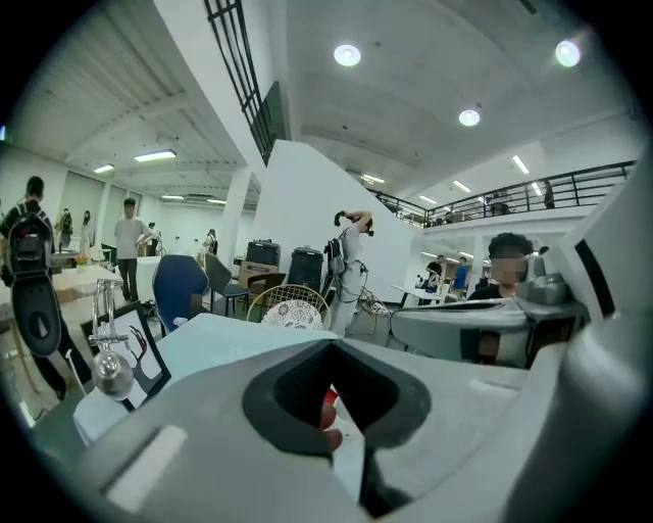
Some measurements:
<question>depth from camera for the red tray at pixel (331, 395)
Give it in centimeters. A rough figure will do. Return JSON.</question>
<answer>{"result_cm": 31}</answer>
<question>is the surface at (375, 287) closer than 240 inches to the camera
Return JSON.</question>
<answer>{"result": true}</answer>
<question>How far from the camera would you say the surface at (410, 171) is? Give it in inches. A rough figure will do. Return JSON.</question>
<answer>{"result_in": 206}</answer>
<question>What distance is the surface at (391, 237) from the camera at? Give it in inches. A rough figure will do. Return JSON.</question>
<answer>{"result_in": 139}</answer>
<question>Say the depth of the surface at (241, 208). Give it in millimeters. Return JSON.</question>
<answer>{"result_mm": 2373}</answer>
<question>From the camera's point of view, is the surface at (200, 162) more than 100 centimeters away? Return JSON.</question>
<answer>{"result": true}</answer>
